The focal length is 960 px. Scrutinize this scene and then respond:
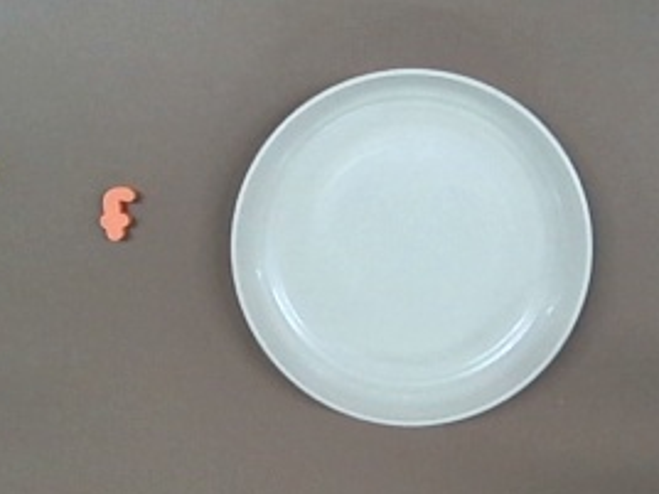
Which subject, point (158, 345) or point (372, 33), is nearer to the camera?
point (372, 33)

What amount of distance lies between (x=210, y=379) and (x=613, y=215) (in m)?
0.253

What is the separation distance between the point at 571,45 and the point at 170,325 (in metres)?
0.280

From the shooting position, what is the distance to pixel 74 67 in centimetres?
54.7

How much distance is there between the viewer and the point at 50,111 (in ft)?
1.811

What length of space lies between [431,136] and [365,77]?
0.051m

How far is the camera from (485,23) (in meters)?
0.527

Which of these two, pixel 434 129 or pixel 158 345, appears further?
pixel 158 345

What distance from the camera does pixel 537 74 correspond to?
0.528 metres

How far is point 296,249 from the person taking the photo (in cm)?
54.5

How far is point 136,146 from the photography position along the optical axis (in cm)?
55.1

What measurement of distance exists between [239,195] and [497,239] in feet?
0.480

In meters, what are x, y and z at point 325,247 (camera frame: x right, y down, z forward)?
(-0.002, 0.000, 0.545)

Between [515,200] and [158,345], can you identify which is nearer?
[515,200]

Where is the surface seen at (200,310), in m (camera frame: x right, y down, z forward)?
(-0.075, 0.038, 0.562)

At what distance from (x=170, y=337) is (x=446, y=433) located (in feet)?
0.566

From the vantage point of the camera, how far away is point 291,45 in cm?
53.7

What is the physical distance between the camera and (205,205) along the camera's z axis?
0.553 m

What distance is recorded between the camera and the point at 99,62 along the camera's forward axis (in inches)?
21.48

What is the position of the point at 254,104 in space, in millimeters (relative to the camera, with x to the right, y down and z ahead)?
(-42, -80, 543)

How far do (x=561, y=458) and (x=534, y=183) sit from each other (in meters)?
0.166
